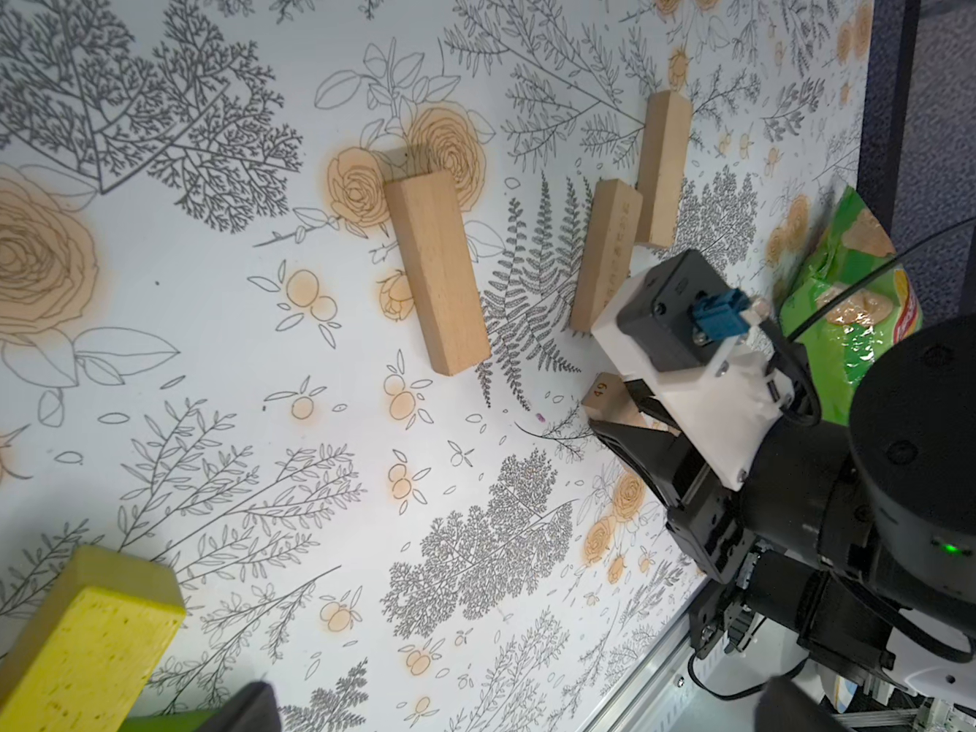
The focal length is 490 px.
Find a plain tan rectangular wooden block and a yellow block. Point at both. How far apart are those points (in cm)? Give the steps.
Plain tan rectangular wooden block: at (422, 199), depth ≈ 18.9 cm
Yellow block: at (52, 708), depth ≈ 13.5 cm
Offset across the image ≈ 18.0 cm
Depth offset = 18.9 − 13.5 = 5.4 cm
Distance = √(offset across the image² + depth offset²) = √(18.0² + 5.4²) = 18.8 cm
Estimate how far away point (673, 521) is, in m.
0.220
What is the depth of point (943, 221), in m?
0.522
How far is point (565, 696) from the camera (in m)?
0.355
